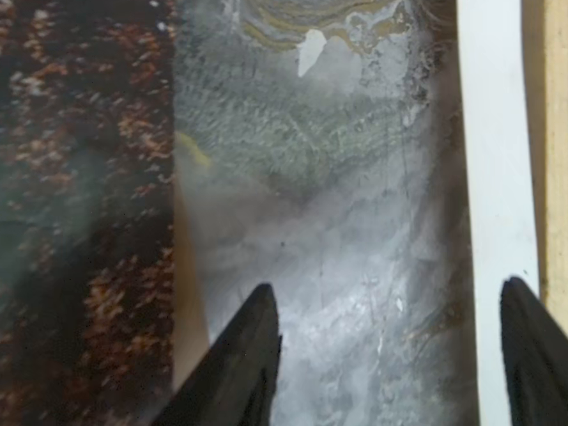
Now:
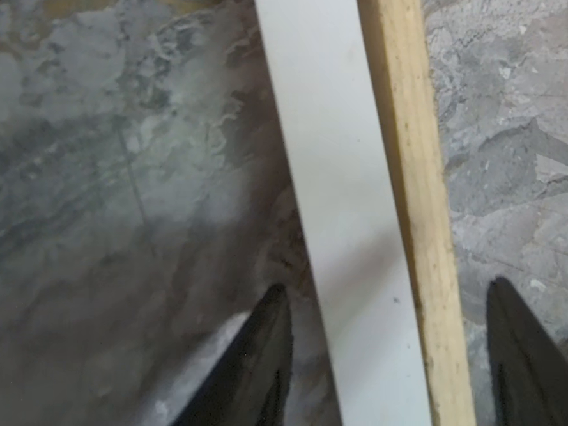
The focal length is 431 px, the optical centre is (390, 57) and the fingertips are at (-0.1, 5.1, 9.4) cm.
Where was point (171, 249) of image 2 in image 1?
[416, 195]
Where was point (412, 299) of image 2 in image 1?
[538, 276]
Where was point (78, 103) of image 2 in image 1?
[384, 89]
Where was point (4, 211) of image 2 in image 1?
[344, 147]
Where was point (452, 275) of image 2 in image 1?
out of view
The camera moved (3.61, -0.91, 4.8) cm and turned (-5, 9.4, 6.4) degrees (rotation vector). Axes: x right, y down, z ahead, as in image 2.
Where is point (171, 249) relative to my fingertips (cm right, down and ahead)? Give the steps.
In image 1: (416, 195)
Lens distortion: small
With the camera's turn undone = (416, 195) rotated by (5, -9.4, -6.4) degrees = (358, 155)
Disparity in x = 358 − 171 = 187 px
Pixels from centre = 358 − 390 = -32 px
Depth = (focal length × move right − pixels from centre × move ahead) ÷ disparity = (431 × 3.61 − (-32) × 4.8) ÷ 187 = (1555.91 − (-153.6)) ÷ 187 = 1709.51 ÷ 187 = 9.1 cm
Right of the camera ≈ -4.6 cm
Down from the camera ≈ 3.8 cm
From the fingertips = (right, down, depth) − fingertips = (-4.6, 3.8, 9.1) − (-0.1, 5.1, 9.4) = (-4.5, -1.3, -0.3) cm
Between the fingers? maybe
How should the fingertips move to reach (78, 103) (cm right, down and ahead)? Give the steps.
In image 1: (384, 89)
Lens distortion: small
With the camera's turn undone = (384, 89) rotated by (5, -9.4, -6.4) degrees = (314, 56)
Disparity in x = 314 − 78 = 236 px
Pixels from centre = 314 − 390 = -76 px
Depth = (focal length × move right − pixels from centre × move ahead) ÷ disparity = (431 × 3.61 − (-76) × 4.8) ÷ 236 = (1555.91 − (-364.8)) ÷ 236 = 1920.71 ÷ 236 = 8.1 cm
Right of the camera = (x − centre x) × depth ÷ focal length = (78 − 390) × 8.1 ÷ 431 = -5.9 cm
Down from the camera = (y − centre y) × depth ÷ focal length = (103 − 57) × 8.1 ÷ 431 = 0.9 cm
From the fingertips = (right, down, depth) − fingertips = (-5.9, 0.9, 8.1) − (-0.1, 5.1, 9.4) = (-5.8, -4.2, -1.3) cm
Between the fingers? no
